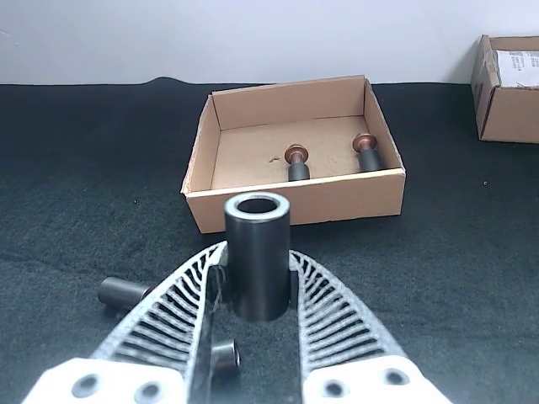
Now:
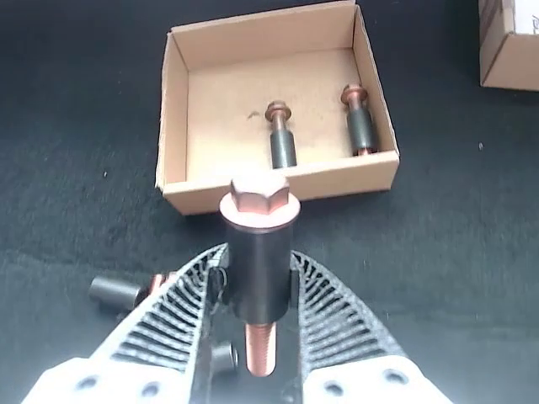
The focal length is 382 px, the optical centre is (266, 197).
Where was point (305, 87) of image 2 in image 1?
[322, 141]
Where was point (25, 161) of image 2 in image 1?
[65, 192]
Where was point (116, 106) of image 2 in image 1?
[154, 155]
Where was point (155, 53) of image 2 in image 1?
[194, 120]
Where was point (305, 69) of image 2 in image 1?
[322, 128]
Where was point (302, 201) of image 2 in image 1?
[315, 223]
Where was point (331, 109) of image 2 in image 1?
[344, 156]
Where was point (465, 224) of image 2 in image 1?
[477, 244]
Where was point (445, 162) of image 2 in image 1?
[454, 196]
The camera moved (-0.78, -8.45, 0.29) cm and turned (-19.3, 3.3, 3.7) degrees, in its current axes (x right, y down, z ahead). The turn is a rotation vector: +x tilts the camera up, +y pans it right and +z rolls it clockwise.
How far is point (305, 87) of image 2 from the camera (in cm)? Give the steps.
In image 1: (322, 141)
Lens distortion: small
Corrected for the turn = (322, 141) rotated by (19.3, -3.3, -3.7) degrees = (296, -5)
Parallax in y = -5 - 87 = -92 px
Pixels from centre = -5 - 197 = -202 px
Depth = (focal length × move down - pixels from centre × move ahead) / parallax = (382 × (-8.45) - (-202) × 0.29) / (-92) = (-3227.9 - (-58.58)) / (-92) = -3169.32 / (-92) = 34.4 cm
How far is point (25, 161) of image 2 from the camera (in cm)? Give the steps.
In image 1: (65, 192)
Lens distortion: small
Corrected for the turn = (65, 192) rotated by (19.3, -3.3, -3.7) degrees = (18, 71)
Parallax in y = 71 - 161 = -90 px
Pixels from centre = 71 - 197 = -126 px
Depth = (focal length × move down - pixels from centre × move ahead) / parallax = (382 × (-8.45) - (-126) × 0.29) / (-90) = (-3227.9 - (-36.54)) / (-90) = -3191.36 / (-90) = 35.5 cm
